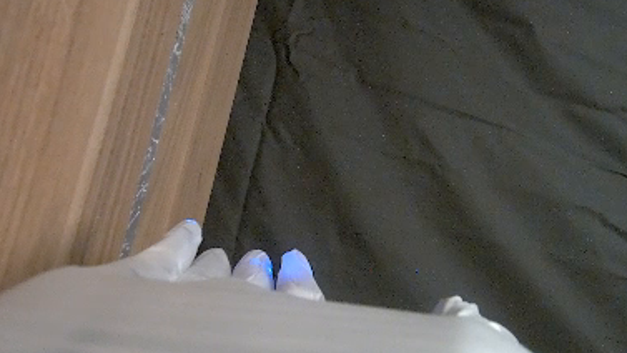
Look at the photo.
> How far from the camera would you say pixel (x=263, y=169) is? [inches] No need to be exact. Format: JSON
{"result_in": 22}
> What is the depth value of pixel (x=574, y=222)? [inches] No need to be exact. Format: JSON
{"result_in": 24}
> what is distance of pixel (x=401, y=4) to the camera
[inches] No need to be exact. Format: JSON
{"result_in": 25}
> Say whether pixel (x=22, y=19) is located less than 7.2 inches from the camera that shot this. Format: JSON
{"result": true}
